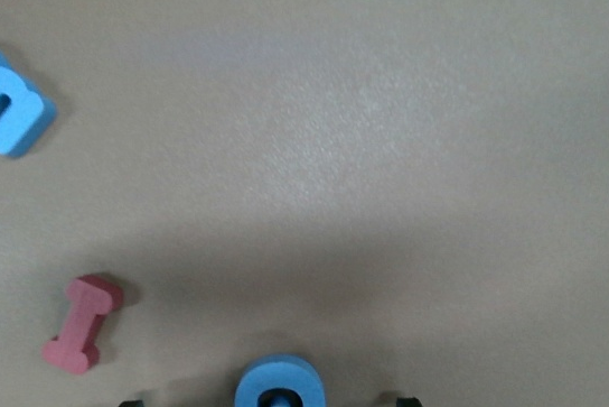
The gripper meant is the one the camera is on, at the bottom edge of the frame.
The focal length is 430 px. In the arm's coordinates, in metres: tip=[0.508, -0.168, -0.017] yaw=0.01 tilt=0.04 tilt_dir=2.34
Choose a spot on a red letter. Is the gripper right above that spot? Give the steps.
Red letter: at (82, 324)
Where the gripper would land: (271, 406)
Gap right in the image ~ -0.062 m
Gap up in the image ~ 0.036 m
Image right, in the arm's axes = (cos(yaw), sin(yaw)) = (cos(0.01), sin(0.01)) = (1.000, 0.010)
Image up, in the arm's axes = (-sin(yaw), cos(yaw)) = (-0.010, 1.000)
Move = gap right * image right + gap up * image up = -0.062 * (1.000, 0.010) + 0.036 * (-0.010, 1.000) = (-0.062, 0.035) m
New position = tip + move = (0.508, -0.168) + (-0.062, 0.035) = (0.446, -0.133) m
Length of the move = sqrt((-0.062)**2 + 0.035**2) = 0.071 m
Lined up (within 0.02 m)? 0.071 >= 0.02, so no
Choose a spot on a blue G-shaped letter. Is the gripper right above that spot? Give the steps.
Blue G-shaped letter: at (279, 400)
Where the gripper would land: (271, 406)
Gap right in the image ~ 0.004 m
Gap up in the image ~ 0.008 m
Image right, in the arm's axes = (cos(yaw), sin(yaw)) = (cos(0.01), sin(0.01)) = (1.000, 0.010)
Image up, in the arm's axes = (-sin(yaw), cos(yaw)) = (-0.010, 1.000)
Move = gap right * image right + gap up * image up = 0.004 * (1.000, 0.010) + 0.008 * (-0.010, 1.000) = (0.004, 0.008) m
New position = tip + move = (0.508, -0.168) + (0.004, 0.008) = (0.512, -0.160) m
Length of the move = sqrt(0.004**2 + 0.008**2) = 0.009 m
Lined up (within 0.02 m)? 0.009 < 0.02, so yes
